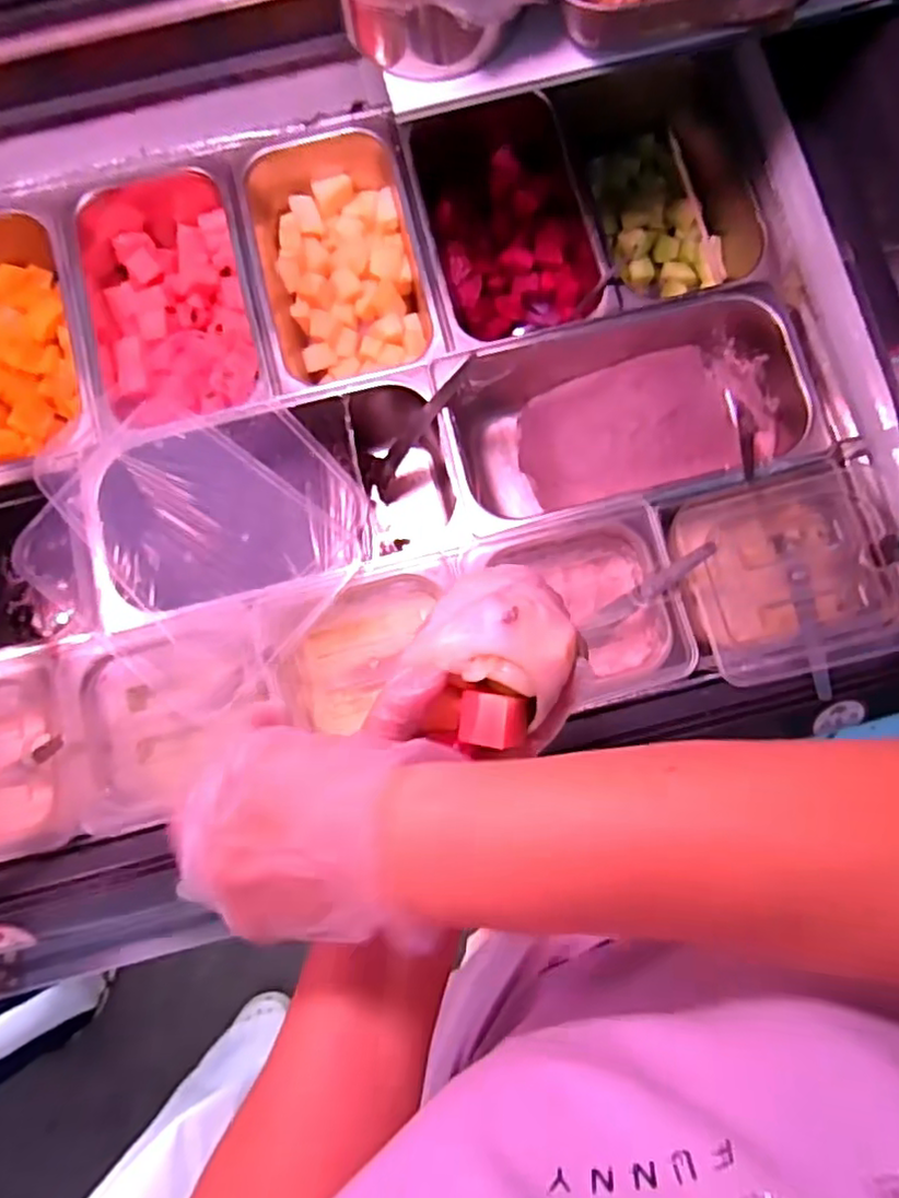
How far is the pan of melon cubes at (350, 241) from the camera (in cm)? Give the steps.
Opposite edges: (308, 140), (366, 374)
True size ≈ 23.5 cm
Apparent size = √((366 − 308)² + (374 − 140)²) = 241 px
Focal length ≈ 700 px
Distance from the camera = focal length × true size / apparent size = 700 × 23.5 / 241 = 68.3 cm
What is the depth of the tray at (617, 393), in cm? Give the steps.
Opposite edges: (453, 444), (801, 365)
True size ≈ 34.2 cm
Apparent size = √((801 − 453)² + (444 − 365)²) = 357 px
Distance from the camera = focal length × true size / apparent size = 700 × 34.2 / 357 = 67.1 cm
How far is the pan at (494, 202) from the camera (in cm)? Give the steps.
Opposite edges: (473, 106), (535, 331)
True size ≈ 22.9 cm
Apparent size = √((535 − 473)² + (331 − 106)²) = 233 px
Distance from the camera = focal length × true size / apparent size = 700 × 22.9 / 233 = 68.8 cm
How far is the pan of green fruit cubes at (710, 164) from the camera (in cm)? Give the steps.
Opposite edges: (673, 54), (729, 284)
True size ≈ 23.6 cm
Apparent size = √((729 − 673)² + (284 − 54)²) = 237 px
Distance from the camera = focal length × true size / apparent size = 700 × 23.6 / 237 = 69.7 cm
